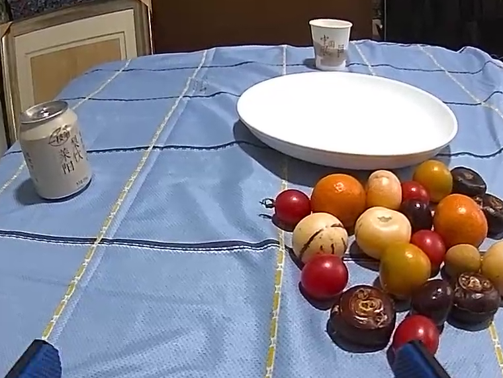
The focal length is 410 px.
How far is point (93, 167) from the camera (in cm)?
44.5
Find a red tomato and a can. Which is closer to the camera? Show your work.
Red tomato: at (325, 274), depth ≈ 26.0 cm
Can: at (50, 136), depth ≈ 35.5 cm
Compare the depths: 26.0 < 35.5
Closer to the camera: red tomato
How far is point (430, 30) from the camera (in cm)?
122.1
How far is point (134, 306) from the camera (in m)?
0.280
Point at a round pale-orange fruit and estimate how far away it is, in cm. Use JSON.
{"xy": [458, 217], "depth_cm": 27.3}
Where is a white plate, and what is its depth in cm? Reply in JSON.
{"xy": [322, 118], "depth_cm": 48.2}
